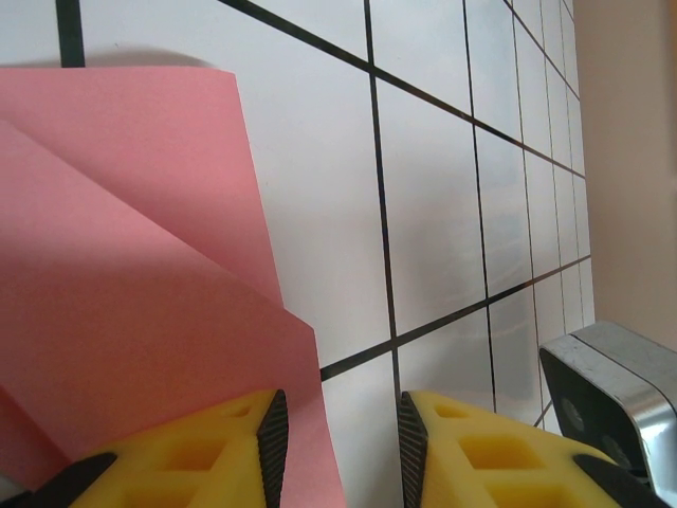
<question>in the picture how much farther away point (464,100) is than point (72,153)
(in mm) Number only.</question>
<answer>149</answer>
<question>Can you measure point (464,100) to point (72,153) in mm? Number only.</question>
<answer>199</answer>
<question>Please compare point (381,322) and point (635,74) and say which is nearer to the camera.</question>
<answer>point (381,322)</answer>
<question>Can you tell me which is farther away, point (569,276) or point (30,359)?</question>
<answer>point (569,276)</answer>
<question>How far back from the lens is point (355,298) in mm? Number only.</question>
<answer>137</answer>
